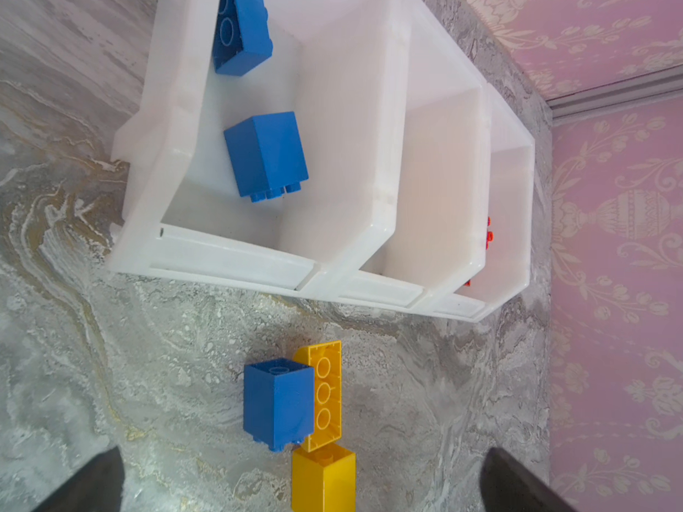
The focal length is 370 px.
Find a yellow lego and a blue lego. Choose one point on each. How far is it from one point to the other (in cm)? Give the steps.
Yellow lego: at (322, 468), depth ≈ 23.7 cm
Blue lego: at (278, 383), depth ≈ 21.3 cm
Gap in the image plane ≈ 6.4 cm
Depth gap = 23.7 - 21.3 = 2.4 cm
Distance = √(gap in the image plane² + depth gap²) = √(6.4² + 2.4²) = 6.8 cm
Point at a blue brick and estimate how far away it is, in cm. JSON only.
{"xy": [241, 50], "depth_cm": 19.9}
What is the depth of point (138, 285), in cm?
19.2
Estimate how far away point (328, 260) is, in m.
0.21
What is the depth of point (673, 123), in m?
0.62
